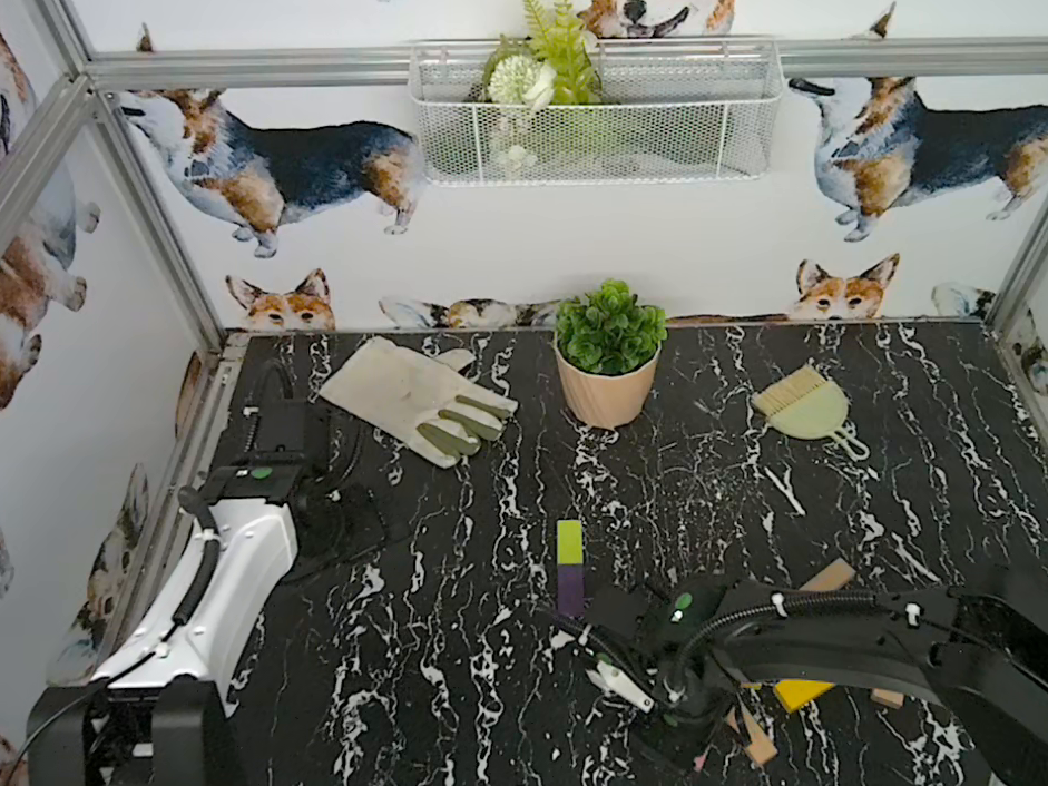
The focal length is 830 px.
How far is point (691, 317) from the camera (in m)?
1.275
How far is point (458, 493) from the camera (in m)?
1.058
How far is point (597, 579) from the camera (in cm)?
97.8
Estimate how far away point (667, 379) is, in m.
1.181
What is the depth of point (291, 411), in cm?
71.2
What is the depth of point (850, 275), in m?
1.222
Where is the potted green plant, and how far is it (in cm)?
(608, 343), 103.6 cm
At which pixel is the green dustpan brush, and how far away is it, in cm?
(811, 405), 114.5 cm
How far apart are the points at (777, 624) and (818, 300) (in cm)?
77.7
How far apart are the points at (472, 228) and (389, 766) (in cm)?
68.5
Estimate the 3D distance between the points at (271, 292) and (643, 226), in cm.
54.9
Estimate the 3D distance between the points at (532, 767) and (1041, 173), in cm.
96.7
